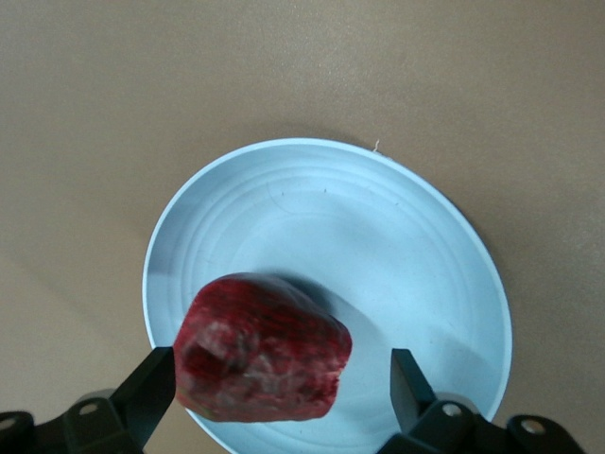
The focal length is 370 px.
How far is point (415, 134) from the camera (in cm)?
17.8
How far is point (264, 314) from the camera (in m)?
0.149
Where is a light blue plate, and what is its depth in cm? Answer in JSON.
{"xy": [415, 255], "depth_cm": 18.2}
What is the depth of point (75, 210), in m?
0.250
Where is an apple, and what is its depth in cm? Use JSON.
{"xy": [263, 348], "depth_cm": 14.5}
